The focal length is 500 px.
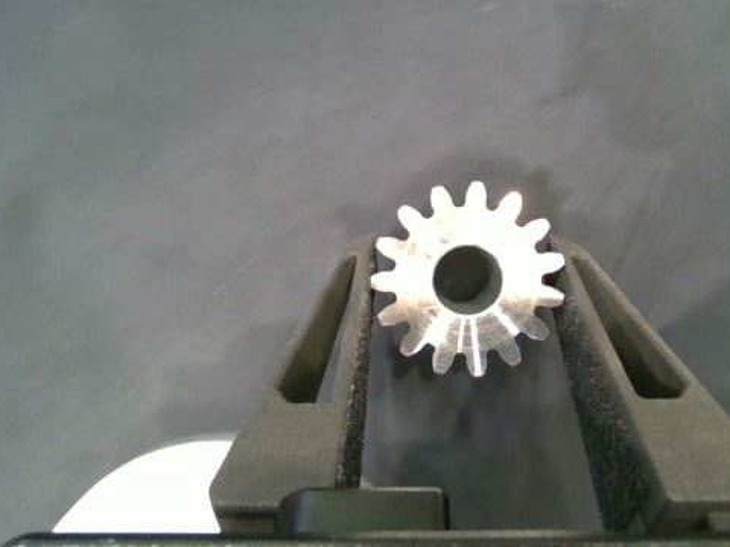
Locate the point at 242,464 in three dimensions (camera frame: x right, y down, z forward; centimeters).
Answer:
(-1.6, 2.6, 6.9)

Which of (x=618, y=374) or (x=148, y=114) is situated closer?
(x=618, y=374)

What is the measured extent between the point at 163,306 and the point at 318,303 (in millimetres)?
86

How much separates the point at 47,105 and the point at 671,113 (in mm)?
187

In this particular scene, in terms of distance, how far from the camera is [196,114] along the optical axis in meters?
0.155

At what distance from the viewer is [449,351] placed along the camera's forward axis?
106mm

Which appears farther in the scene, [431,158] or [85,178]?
[85,178]

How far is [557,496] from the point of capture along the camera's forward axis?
14.1 cm

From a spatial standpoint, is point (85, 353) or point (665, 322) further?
point (85, 353)

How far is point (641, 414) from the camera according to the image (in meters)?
0.069

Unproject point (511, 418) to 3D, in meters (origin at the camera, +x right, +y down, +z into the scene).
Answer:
(0.044, 0.043, 0.142)

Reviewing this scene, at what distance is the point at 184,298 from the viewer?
0.529 feet

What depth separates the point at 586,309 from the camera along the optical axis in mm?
90

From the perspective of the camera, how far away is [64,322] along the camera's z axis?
17.1 cm

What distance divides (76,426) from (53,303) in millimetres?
42

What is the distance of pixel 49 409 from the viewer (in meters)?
0.175

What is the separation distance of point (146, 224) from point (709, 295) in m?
0.168
